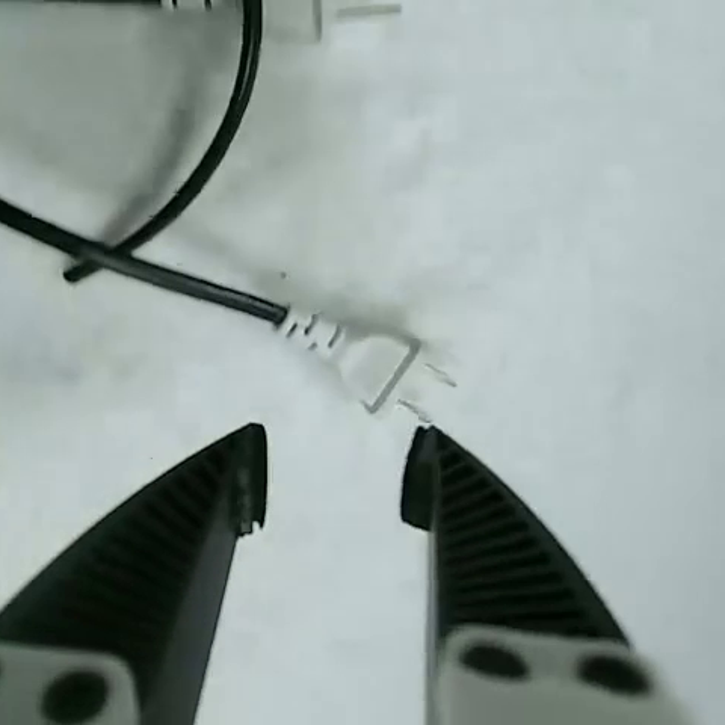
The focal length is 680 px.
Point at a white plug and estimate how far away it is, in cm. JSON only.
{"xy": [382, 366], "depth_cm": 19.0}
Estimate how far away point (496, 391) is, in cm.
19.9
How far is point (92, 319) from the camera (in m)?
0.171
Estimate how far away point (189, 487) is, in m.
0.110
